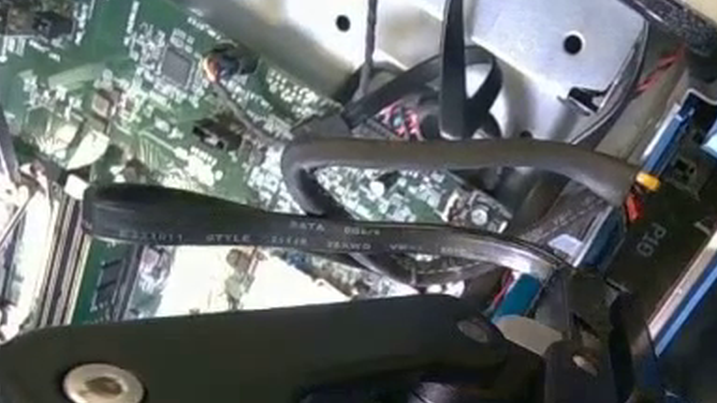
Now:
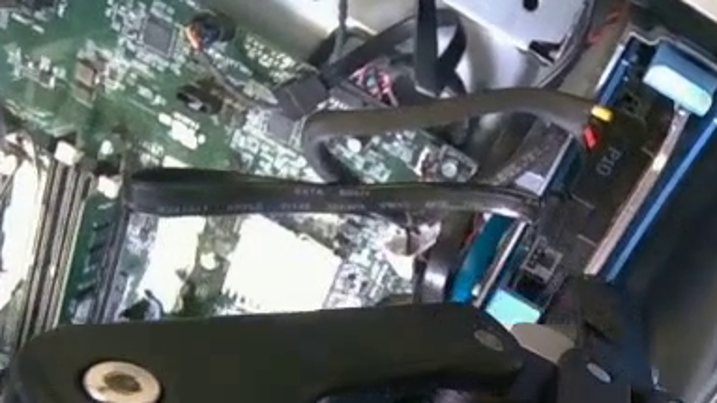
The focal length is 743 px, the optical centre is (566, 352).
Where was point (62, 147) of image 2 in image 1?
[72, 180]
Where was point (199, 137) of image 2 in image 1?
[216, 174]
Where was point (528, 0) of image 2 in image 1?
[570, 42]
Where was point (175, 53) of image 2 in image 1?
[193, 85]
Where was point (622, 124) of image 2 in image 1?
[669, 197]
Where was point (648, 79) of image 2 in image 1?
[708, 146]
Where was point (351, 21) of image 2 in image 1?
[379, 55]
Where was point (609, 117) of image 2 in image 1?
[655, 186]
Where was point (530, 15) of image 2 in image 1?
[572, 59]
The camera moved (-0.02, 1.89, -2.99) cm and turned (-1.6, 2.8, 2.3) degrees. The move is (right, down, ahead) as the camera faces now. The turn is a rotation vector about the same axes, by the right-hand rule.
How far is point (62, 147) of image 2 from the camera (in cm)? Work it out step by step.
Same point in image 1: (72, 180)
Lens distortion: small
Without the rotation = (72, 180) rotated by (1.6, -2.8, -2.3) degrees = (7, 173)
Parallax in x = 7 - 62 = -55 px
Pixels from centre = 7 - 566 = -559 px
Depth = (focal length * move right - pixels from centre * move ahead) / parallax = (743 * (-0.02) - (-559) * (-2.99)) / (-55) = (-14.86 - 1671.41) / (-55) = -1686.27 / (-55) = 30.7 cm
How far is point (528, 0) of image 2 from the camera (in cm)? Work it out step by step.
Same point in image 1: (570, 42)
Lens distortion: small
Without the rotation = (570, 42) rotated by (1.6, -2.8, -2.3) degrees = (520, 18)
Parallax in y = 18 - 0 = 18 px
Pixels from centre = 18 - 352 = -334 px
Depth = (focal length * move down - pixels from centre * move ahead) / parallax = (743 * 1.89 - (-334) * (-2.99)) / 18 = (1404.27 - 998.66) / 18 = 405.61 / 18 = 22.5 cm
